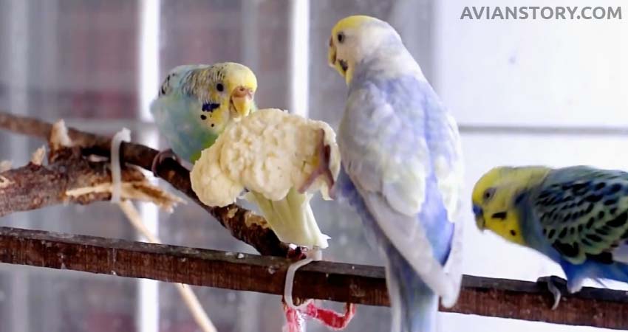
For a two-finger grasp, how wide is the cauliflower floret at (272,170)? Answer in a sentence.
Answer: To grasp the cauliflower floret at (272,170), the gripper must open about 0.058 meters.
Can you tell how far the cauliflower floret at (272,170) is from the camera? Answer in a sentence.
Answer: The picture puts the cauliflower floret at (272,170) at a depth of 0.413 meters.
